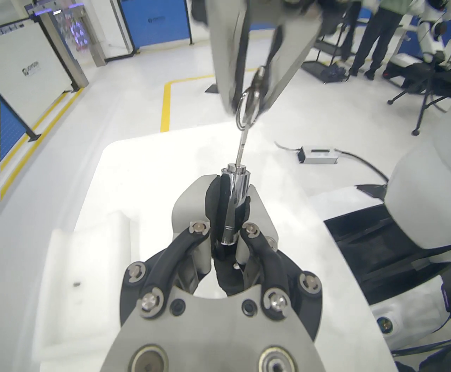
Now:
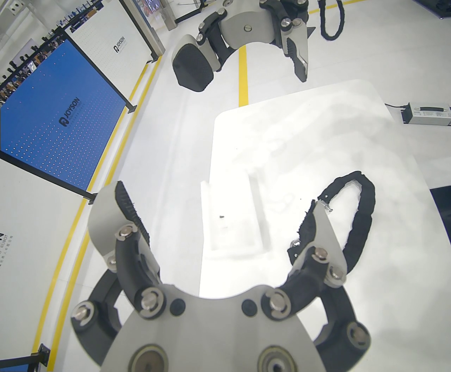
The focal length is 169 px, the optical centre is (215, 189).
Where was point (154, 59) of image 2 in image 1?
[74, 89]
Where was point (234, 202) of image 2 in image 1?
[100, 260]
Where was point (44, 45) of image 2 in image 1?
out of view
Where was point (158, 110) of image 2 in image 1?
[66, 140]
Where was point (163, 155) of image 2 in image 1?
[62, 193]
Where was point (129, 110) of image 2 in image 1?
[30, 139]
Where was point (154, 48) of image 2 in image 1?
[75, 79]
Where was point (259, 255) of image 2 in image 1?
hidden
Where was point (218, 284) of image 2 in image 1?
out of view
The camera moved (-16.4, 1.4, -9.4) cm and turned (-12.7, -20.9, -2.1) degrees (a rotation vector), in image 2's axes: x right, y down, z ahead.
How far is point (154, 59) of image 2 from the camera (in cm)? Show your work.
Match in image 1: (74, 89)
Lens distortion: too large to triangulate
Estimated depth ≈ 321.1 cm
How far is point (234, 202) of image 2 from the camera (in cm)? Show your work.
Match in image 1: (100, 260)
Lens distortion: too large to triangulate
Estimated depth ≈ 53.1 cm
